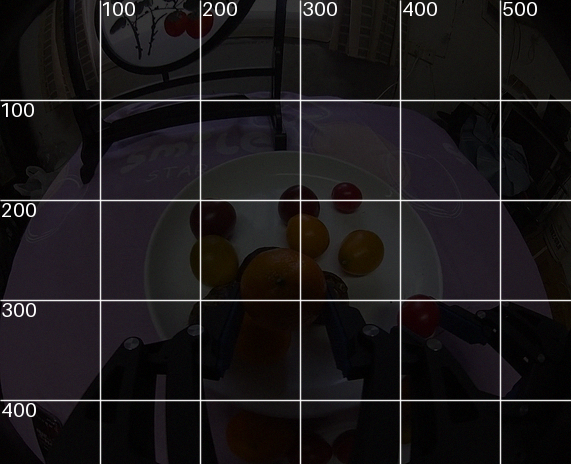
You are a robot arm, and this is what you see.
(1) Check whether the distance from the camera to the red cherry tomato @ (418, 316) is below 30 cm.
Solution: yes
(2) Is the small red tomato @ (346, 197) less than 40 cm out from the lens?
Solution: yes
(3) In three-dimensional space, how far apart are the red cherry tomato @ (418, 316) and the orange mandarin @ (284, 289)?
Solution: 8.6 cm
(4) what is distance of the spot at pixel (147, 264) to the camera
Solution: 14.6 cm
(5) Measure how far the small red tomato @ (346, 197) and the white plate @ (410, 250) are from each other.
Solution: 8.4 cm
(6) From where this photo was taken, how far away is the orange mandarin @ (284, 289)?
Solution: 9.5 cm
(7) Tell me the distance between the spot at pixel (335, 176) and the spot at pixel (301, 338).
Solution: 17.7 cm
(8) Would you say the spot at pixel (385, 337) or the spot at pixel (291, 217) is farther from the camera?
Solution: the spot at pixel (291, 217)
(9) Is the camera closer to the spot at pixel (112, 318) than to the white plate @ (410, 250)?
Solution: yes
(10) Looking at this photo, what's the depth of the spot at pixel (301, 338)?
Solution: 14.9 cm
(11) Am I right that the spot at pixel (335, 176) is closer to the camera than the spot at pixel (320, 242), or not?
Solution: no
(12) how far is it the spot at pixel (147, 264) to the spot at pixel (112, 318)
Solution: 7.4 cm
